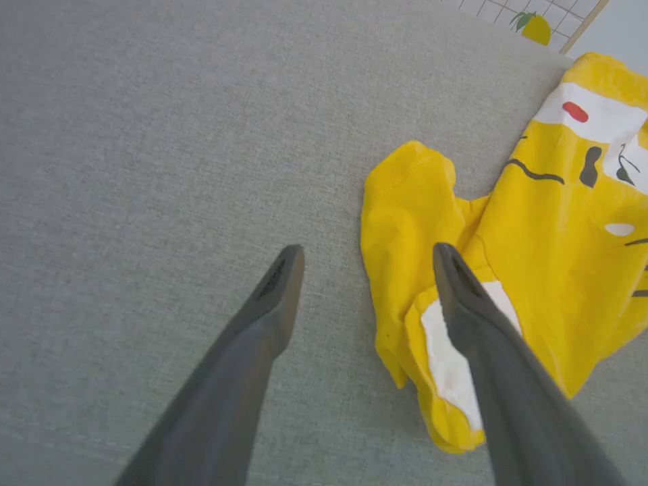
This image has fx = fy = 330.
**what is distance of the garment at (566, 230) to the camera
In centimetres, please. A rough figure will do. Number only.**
19

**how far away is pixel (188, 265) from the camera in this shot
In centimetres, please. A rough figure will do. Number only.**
16

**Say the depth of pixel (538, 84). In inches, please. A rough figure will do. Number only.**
11

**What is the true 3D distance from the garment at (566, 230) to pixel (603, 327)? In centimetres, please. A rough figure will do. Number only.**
6

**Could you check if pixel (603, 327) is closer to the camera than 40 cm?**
yes

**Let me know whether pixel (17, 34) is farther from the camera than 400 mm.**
no

